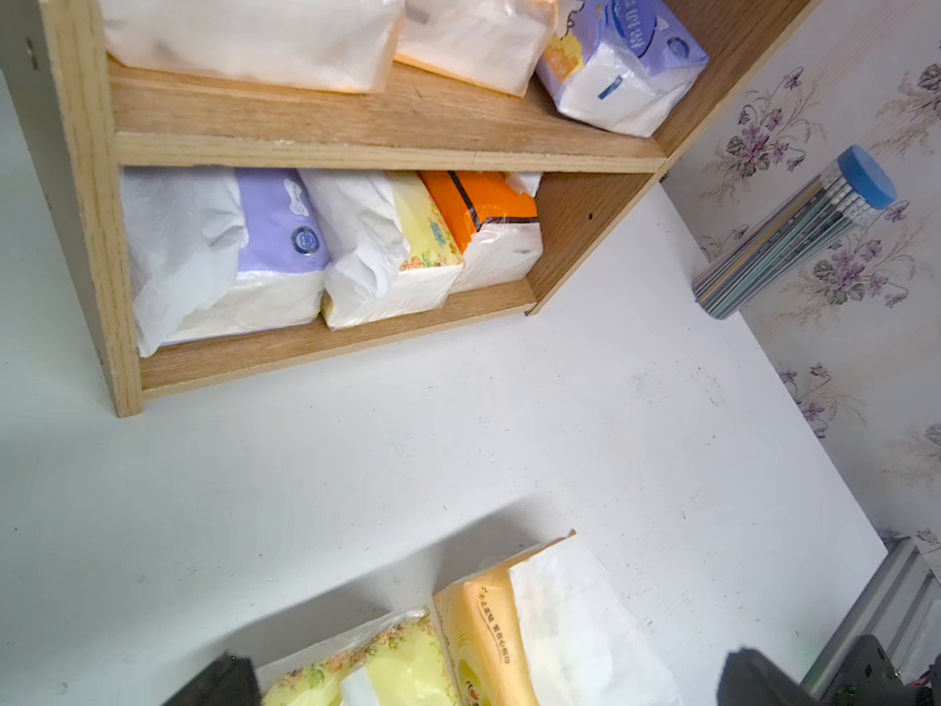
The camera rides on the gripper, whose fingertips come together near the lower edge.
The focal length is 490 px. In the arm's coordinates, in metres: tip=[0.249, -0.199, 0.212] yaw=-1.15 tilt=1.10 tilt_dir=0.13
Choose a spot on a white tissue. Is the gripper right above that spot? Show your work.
White tissue: pixel (605, 684)
Spot straight below the gripper: (314, 702)
Gap right in the picture ≈ 0.154 m
Gap up in the picture ≈ 0.010 m
Picture right, in the arm's axes = (cos(yaw), sin(yaw)) = (cos(-1.15), sin(-1.15)) = (0.408, -0.913)
Picture up, in the arm's axes = (-sin(yaw), cos(yaw)) = (0.913, 0.408)
Move = gap right * picture right + gap up * picture up = 0.154 * (0.408, -0.913) + 0.010 * (0.913, 0.408) = (0.072, -0.137) m
New position = tip + move = (0.249, -0.199) + (0.072, -0.137) = (0.321, -0.336) m
Length of the move = sqrt(0.072^2 + (-0.137)^2) = 0.155 m
Lined up (within 0.02 m)? 0.155 >= 0.02, so no
